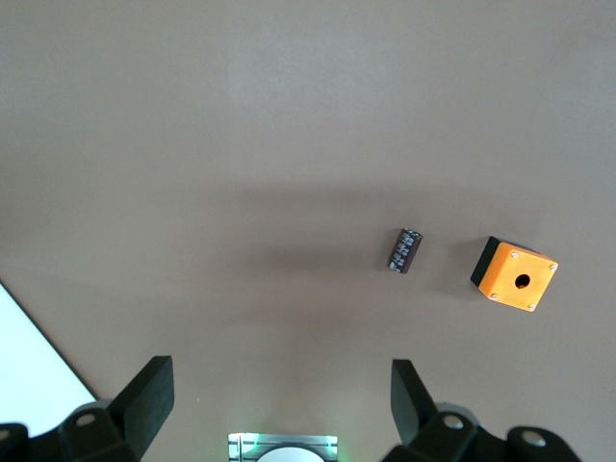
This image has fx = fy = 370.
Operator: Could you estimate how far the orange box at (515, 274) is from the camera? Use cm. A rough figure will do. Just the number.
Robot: 50
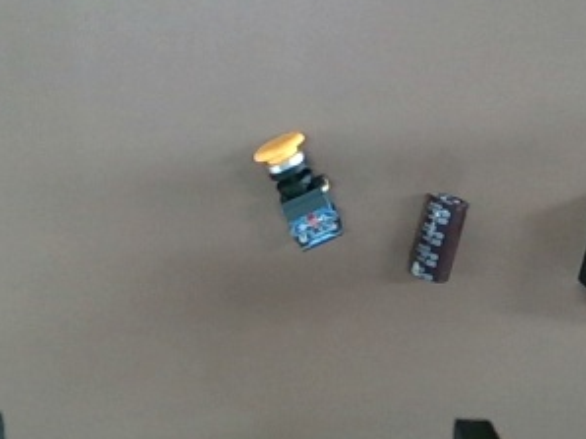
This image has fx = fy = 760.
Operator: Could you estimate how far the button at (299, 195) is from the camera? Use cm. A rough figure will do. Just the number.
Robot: 54
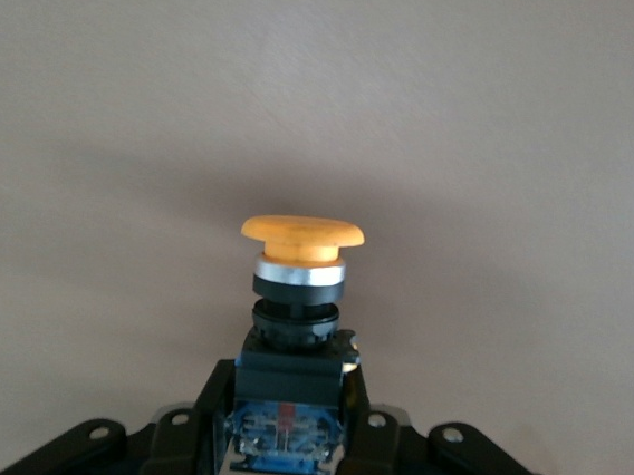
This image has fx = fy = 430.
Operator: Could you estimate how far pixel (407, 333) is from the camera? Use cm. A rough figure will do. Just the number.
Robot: 27
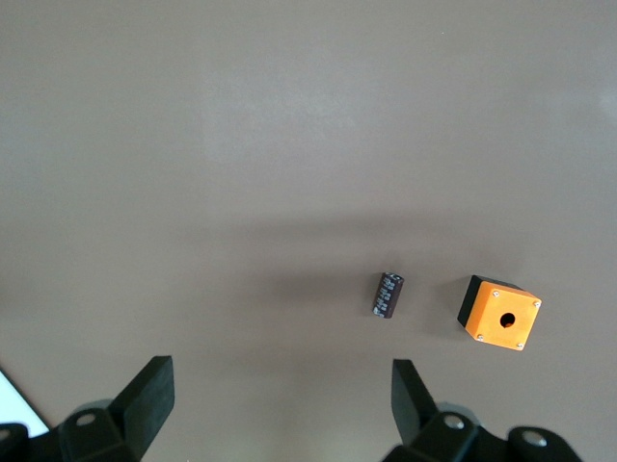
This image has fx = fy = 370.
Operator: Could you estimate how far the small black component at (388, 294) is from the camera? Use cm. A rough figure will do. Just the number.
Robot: 53
